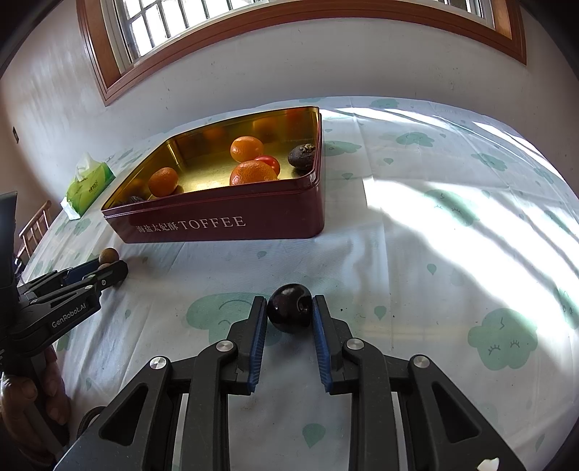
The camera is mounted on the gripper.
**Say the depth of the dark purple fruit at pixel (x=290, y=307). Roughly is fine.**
Somewhere near 11 cm.

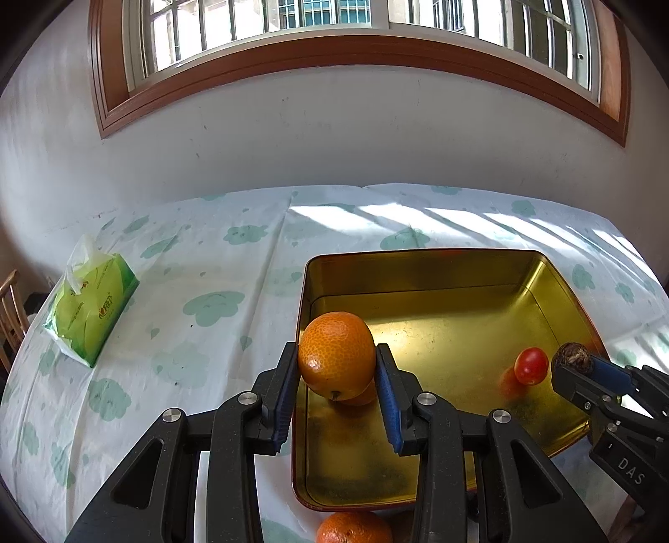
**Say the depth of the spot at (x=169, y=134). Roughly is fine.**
Somewhere near 45 cm.

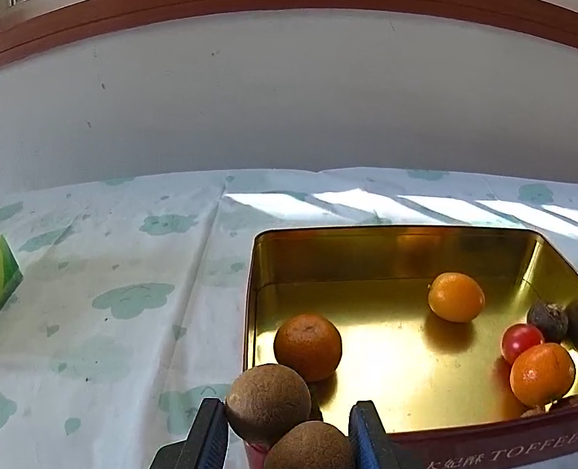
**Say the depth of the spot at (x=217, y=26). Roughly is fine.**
Somewhere near 57 cm.

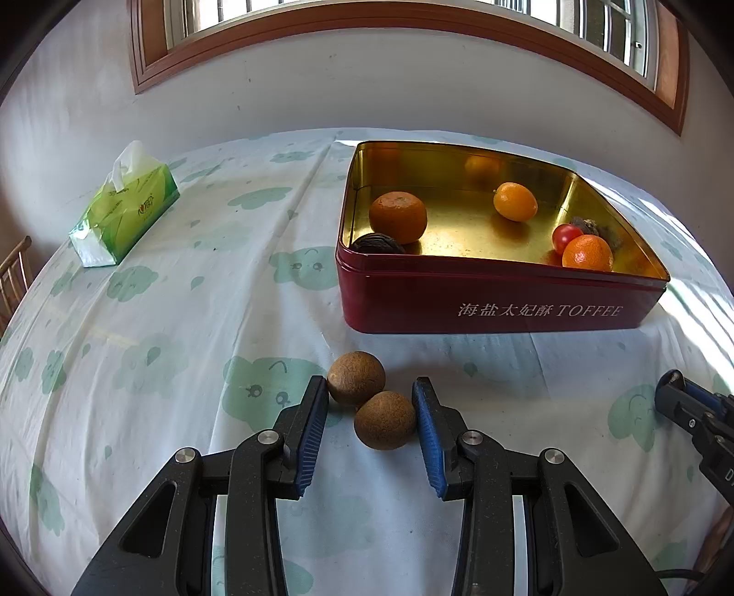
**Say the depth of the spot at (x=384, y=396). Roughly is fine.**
Somewhere near 10 cm.

